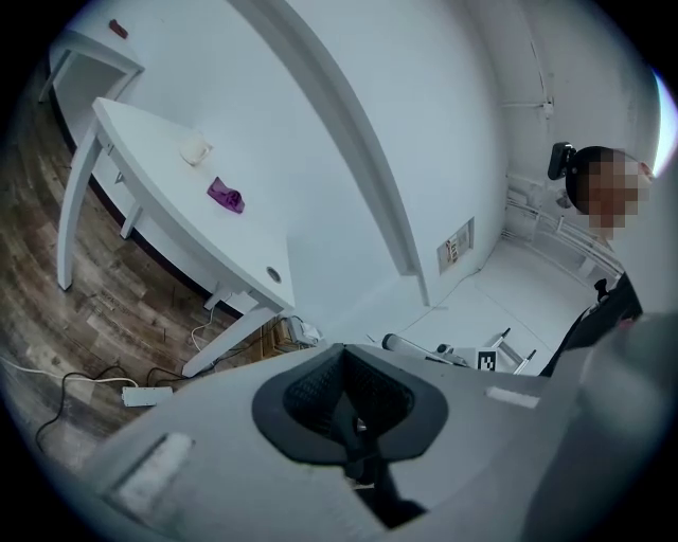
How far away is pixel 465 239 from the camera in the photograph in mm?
1374

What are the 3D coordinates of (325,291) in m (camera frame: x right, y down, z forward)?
(-0.114, 0.201, 1.238)

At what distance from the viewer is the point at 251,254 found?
1.411 ft

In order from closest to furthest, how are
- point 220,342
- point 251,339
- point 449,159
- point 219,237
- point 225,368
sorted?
point 219,237
point 220,342
point 225,368
point 449,159
point 251,339

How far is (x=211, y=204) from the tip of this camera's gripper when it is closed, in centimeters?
51.2

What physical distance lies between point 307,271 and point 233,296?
0.559 metres

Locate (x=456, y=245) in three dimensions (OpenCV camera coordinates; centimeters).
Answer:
(111.3, -20.1, 134.8)

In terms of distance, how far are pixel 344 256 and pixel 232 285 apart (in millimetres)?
823

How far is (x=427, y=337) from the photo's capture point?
1.552 meters

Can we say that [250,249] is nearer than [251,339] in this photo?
Yes

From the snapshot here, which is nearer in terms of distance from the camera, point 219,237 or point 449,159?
point 219,237

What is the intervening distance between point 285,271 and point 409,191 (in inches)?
32.88

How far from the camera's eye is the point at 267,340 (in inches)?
40.55

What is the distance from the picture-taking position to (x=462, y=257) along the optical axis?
1.494 metres

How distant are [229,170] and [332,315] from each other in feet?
4.234

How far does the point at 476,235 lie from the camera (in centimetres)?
139.7

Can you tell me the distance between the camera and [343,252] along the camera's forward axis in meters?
1.110

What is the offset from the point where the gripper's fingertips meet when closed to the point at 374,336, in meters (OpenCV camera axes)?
(0.387, 0.762, 1.643)

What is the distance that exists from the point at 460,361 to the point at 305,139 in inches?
39.35

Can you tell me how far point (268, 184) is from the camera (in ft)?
2.449

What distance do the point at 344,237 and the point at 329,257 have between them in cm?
17.0

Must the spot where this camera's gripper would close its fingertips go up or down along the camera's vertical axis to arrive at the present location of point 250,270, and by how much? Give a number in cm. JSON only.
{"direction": "up", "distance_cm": 4.2}

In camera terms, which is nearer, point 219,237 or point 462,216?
point 219,237

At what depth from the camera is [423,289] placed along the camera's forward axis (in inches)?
60.86

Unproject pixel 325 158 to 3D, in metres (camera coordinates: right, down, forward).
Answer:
(-0.078, -0.579, 0.766)

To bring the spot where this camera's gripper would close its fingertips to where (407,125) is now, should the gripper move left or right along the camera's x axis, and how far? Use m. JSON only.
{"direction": "right", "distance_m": 0.355}

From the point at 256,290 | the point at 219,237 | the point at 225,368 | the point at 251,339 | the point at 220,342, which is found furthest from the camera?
the point at 251,339
